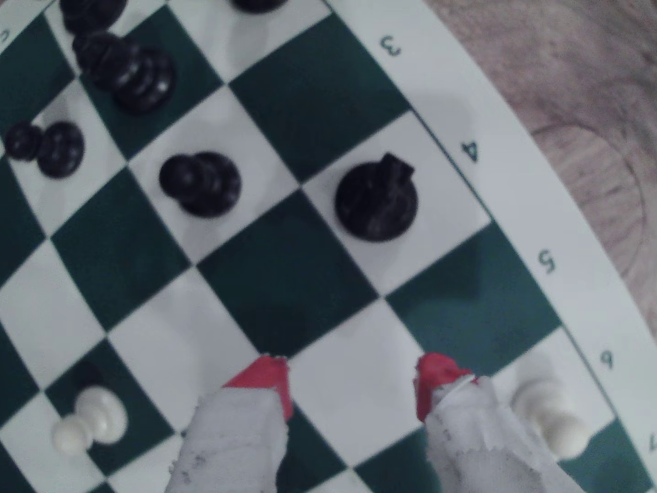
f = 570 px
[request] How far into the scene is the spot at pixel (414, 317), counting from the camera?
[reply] 149mm
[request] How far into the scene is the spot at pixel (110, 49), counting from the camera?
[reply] 117mm
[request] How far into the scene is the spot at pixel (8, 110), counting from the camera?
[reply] 157mm
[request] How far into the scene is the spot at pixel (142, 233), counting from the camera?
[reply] 154mm
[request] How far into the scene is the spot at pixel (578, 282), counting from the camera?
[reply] 144mm
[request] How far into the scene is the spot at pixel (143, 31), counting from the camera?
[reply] 153mm
